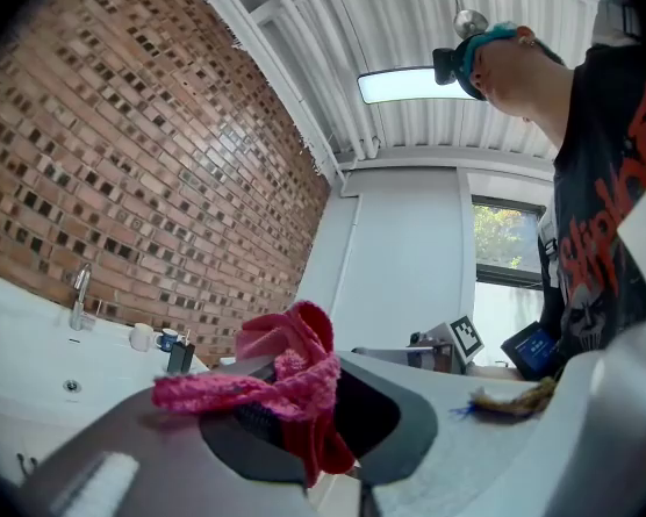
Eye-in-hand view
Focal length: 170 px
camera-to-pixel [487, 275] distance:
1168 mm
camera-to-pixel [281, 146] distance:
1198 mm
camera-to-pixel [356, 251] distance:
1503 mm
